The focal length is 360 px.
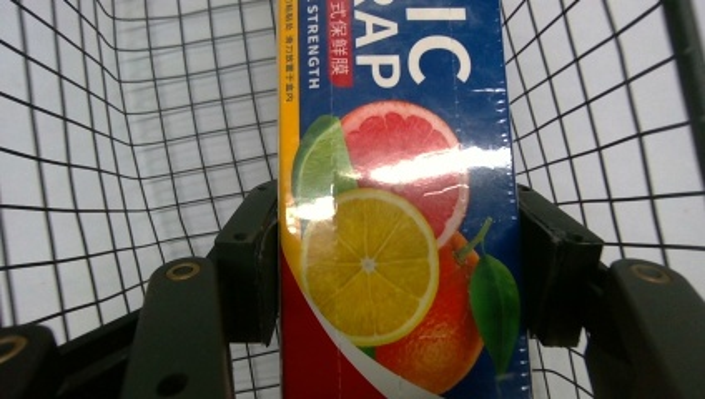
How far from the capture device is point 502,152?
8.1 cm

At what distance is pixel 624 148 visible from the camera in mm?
155

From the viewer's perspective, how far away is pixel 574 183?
0.15 m

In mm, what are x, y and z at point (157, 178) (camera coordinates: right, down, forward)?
(-89, -10, 164)

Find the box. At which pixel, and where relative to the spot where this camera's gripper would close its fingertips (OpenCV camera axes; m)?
(399, 150), offset (0.001, -0.013, -0.031)

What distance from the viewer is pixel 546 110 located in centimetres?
15.7

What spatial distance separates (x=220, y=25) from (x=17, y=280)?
147 mm

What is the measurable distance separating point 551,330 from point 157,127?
170mm

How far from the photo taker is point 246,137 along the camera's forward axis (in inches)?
6.37

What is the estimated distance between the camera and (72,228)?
0.16m

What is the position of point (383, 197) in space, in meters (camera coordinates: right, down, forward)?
(0.007, -0.001, 0.079)

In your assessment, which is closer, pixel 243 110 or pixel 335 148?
pixel 335 148

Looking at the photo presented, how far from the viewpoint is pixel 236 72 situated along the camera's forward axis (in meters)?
0.16

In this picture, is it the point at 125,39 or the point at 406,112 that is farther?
the point at 125,39

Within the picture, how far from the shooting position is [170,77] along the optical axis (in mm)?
165

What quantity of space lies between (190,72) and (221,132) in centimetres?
3.2

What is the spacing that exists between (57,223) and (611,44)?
0.854 ft
